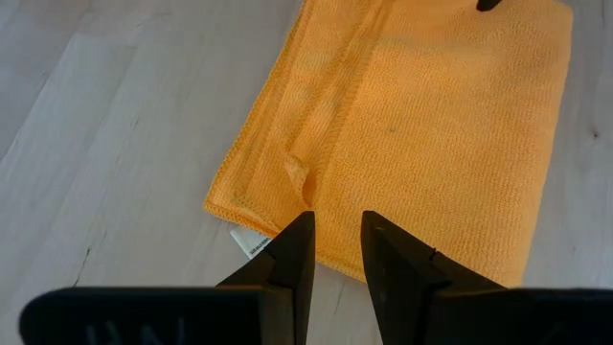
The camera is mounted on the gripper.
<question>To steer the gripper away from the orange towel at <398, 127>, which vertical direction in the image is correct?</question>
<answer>Down.</answer>
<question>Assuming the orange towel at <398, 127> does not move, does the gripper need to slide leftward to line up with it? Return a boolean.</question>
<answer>False</answer>
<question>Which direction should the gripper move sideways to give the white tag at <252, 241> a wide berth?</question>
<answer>Right.</answer>
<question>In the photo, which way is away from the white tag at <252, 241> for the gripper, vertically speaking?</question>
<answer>Up.</answer>
